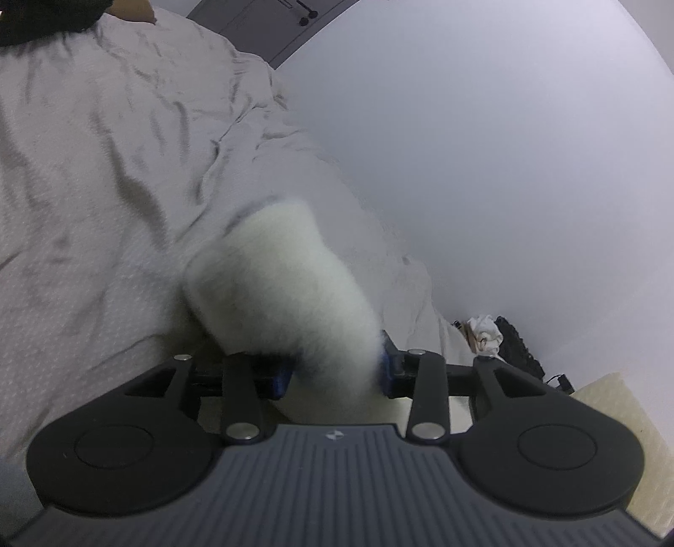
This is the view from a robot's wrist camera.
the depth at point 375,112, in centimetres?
131.8 centimeters.
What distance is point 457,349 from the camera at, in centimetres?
91.4 centimeters.
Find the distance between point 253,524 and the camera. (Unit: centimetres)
3.7 centimeters.
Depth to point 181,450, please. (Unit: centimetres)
5.1 centimeters.
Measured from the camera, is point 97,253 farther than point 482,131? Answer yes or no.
No.
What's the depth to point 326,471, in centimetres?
5.1 centimeters.
